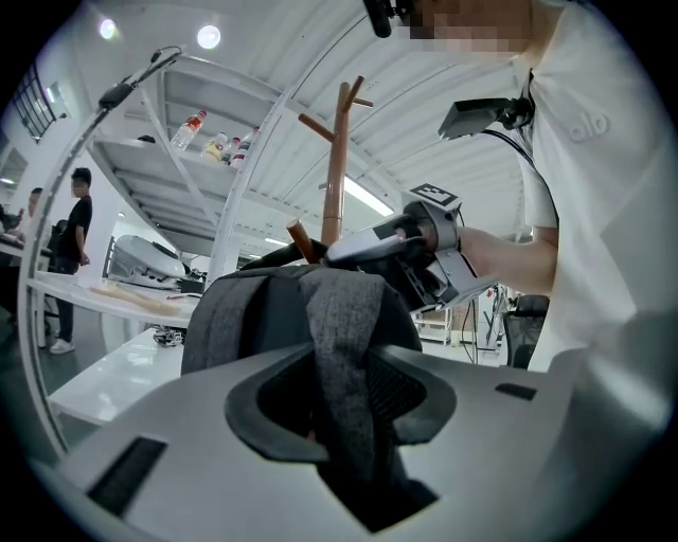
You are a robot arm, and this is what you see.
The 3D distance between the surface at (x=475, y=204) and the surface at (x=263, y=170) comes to 12 feet.
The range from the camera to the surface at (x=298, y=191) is 9 feet.
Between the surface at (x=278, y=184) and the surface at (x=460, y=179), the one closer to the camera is the surface at (x=460, y=179).
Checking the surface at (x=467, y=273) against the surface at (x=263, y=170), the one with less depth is the surface at (x=467, y=273).
